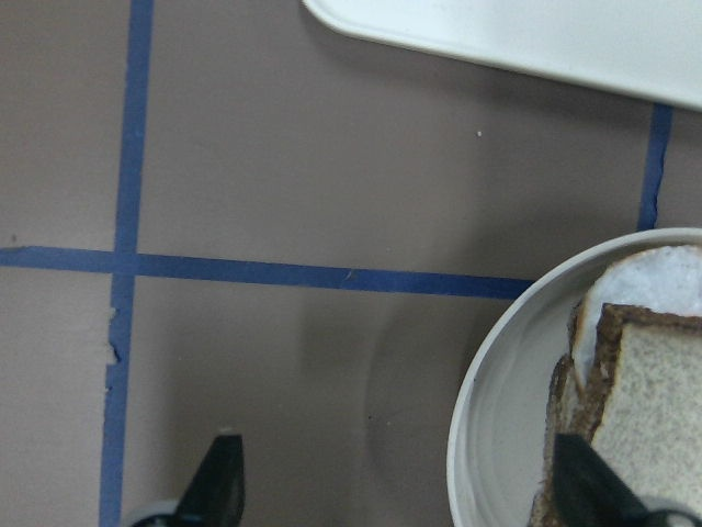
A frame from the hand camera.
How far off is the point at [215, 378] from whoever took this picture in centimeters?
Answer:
The distance from the camera to the point at [215, 378] is 23.4 cm.
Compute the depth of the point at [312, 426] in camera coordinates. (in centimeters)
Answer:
The point at [312, 426] lies at roughly 23.9 cm from the camera.
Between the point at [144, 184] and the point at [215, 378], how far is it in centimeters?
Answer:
The segment joining the point at [215, 378] and the point at [144, 184] has a length of 9.2 cm.
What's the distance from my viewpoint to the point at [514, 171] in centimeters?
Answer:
From where the picture was taken, the point at [514, 171] is about 23.5 cm away.
